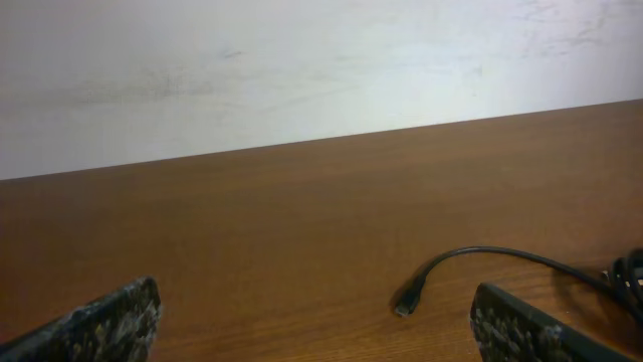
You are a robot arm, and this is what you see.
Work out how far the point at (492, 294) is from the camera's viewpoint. Approx. 3 in
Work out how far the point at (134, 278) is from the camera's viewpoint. Approx. 14 in
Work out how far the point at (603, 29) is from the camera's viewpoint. Approx. 24 in
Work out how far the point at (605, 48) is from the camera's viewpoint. Approx. 25 in
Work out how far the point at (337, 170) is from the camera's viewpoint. Approx. 21 in
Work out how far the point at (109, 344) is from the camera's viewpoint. Approx. 3 in
